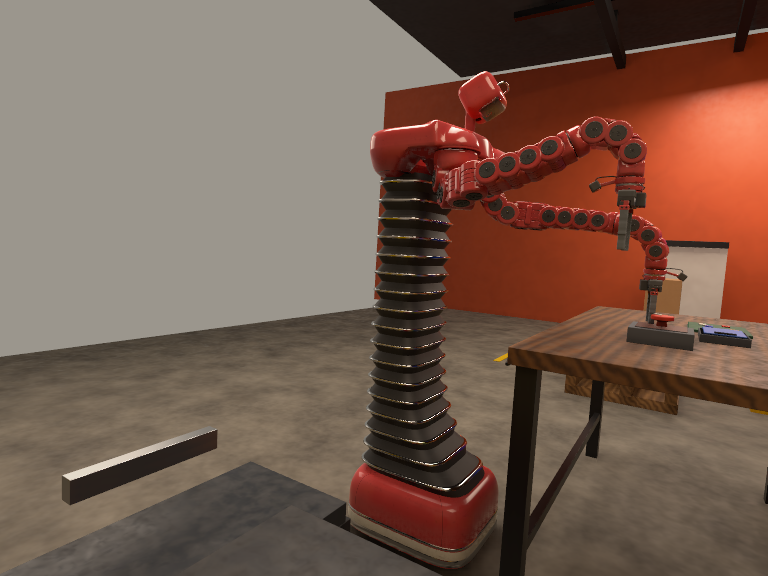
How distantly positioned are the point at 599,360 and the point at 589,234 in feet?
23.860

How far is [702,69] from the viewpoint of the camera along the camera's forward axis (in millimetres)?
6863

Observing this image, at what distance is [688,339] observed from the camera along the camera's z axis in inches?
55.35

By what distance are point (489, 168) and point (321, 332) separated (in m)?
4.842

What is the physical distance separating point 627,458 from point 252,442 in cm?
211.2

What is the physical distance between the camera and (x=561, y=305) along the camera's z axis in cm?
807.4

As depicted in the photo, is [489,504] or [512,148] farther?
[512,148]

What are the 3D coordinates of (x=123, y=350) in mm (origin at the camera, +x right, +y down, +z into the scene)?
(-2488, 597, 4446)

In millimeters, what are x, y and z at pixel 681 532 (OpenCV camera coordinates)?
(1238, 1018, 1938)

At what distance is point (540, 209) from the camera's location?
1764mm

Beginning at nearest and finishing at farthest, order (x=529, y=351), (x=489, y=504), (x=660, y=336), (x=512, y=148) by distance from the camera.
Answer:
1. (x=529, y=351)
2. (x=660, y=336)
3. (x=489, y=504)
4. (x=512, y=148)

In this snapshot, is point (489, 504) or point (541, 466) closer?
point (489, 504)

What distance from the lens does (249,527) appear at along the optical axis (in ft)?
3.884

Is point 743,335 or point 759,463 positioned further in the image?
point 759,463

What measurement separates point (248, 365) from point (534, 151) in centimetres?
349.3

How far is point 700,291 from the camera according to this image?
5968 mm

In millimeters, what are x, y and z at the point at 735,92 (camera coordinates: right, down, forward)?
(5032, -2799, 6665)

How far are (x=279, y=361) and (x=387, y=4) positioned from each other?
530.0 centimetres

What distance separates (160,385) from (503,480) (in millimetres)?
2547

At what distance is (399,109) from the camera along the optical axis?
9.669m

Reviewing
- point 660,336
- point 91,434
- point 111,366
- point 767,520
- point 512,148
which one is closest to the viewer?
point 660,336

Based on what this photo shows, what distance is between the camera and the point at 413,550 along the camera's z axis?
64.79 inches

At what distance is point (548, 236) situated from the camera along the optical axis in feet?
26.727
